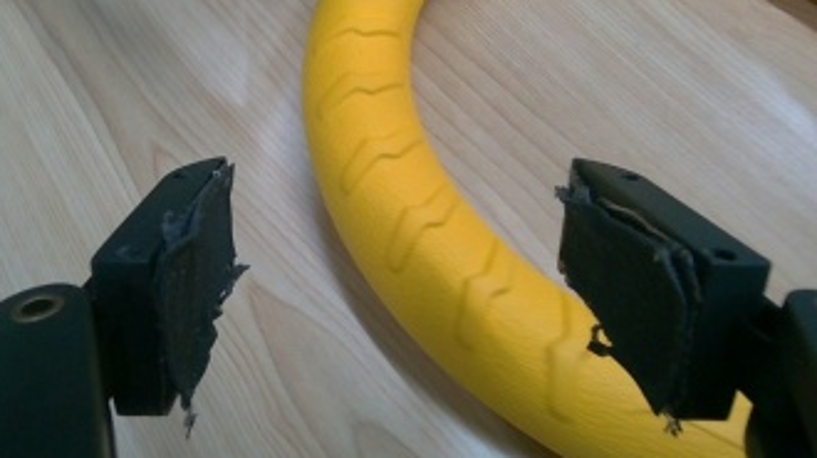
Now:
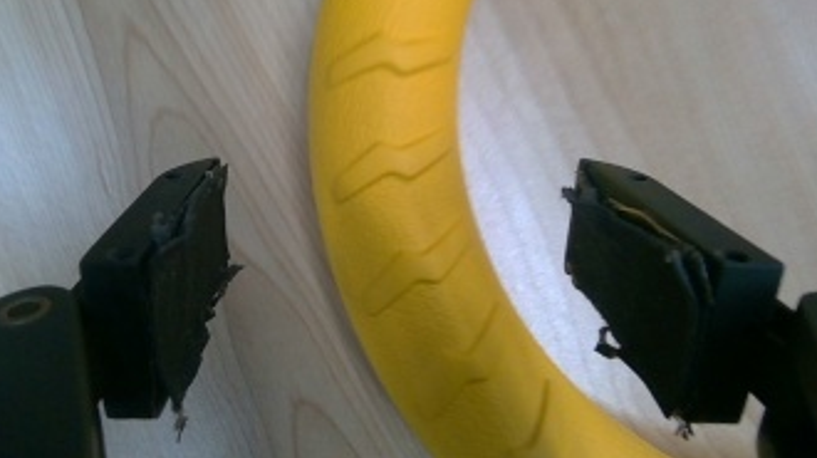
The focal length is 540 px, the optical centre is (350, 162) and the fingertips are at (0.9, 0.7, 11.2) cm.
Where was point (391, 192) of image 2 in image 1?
[386, 169]
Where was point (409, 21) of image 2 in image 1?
[367, 61]
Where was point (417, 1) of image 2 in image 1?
[369, 49]
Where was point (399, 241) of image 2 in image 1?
[402, 201]
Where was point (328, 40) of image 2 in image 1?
[312, 88]
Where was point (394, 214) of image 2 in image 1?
[392, 183]
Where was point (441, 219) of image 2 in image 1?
[429, 181]
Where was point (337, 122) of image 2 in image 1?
[333, 137]
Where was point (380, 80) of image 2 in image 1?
[357, 100]
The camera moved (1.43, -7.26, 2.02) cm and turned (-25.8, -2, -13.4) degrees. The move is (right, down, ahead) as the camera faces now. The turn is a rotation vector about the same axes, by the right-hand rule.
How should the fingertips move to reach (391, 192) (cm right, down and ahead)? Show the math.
In image 1: (386, 169)
Lens distortion: small
With the camera's turn undone = (386, 169) rotated by (25.8, 2, 13.4) degrees = (438, -76)
Shift in y = -76 - 192 = -268 px
Pixels from centre = -76 - 162 = -238 px
Depth = (focal length * move down - pixels from centre * move ahead) / shift = (540 * (-7.26) - (-238) * 2.02) / (-268) = (-3920.4 - (-480.76)) / (-268) = -3439.64 / (-268) = 12.8 cm
Right of the camera = (x - centre x) * depth / focal length = (391 - 350) * 12.8 / 540 = 1.0 cm
Down from the camera = (y - centre y) * depth / focal length = (192 - 162) * 12.8 / 540 = 0.7 cm
From the fingertips = (right, down, depth) - fingertips = (1.0, 0.7, 12.8) - (0.9, 0.7, 11.2) = (0.1, 0.0, 1.6) cm
Is that point where the fingertips would close? maybe
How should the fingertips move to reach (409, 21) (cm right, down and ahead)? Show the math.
In image 1: (367, 61)
Lens distortion: small
With the camera's turn undone = (367, 61) rotated by (25.8, 2, 13.4) degrees = (453, -222)
Shift in y = -222 - 21 = -243 px
Pixels from centre = -222 - 162 = -384 px
Depth = (focal length * move down - pixels from centre * move ahead) / shift = (540 * (-7.26) - (-384) * 2.02) / (-243) = (-3920.4 - (-775.68)) / (-243) = -3144.72 / (-243) = 12.9 cm
Right of the camera = (x - centre x) * depth / focal length = (409 - 350) * 12.9 / 540 = 1.4 cm
Down from the camera = (y - centre y) * depth / focal length = (21 - 162) * 12.9 / 540 = -3.4 cm
From the fingertips = (right, down, depth) - fingertips = (1.4, -3.4, 12.9) - (0.9, 0.7, 11.2) = (0.5, -4.1, 1.7) cm
Is that point where the fingertips would close? no
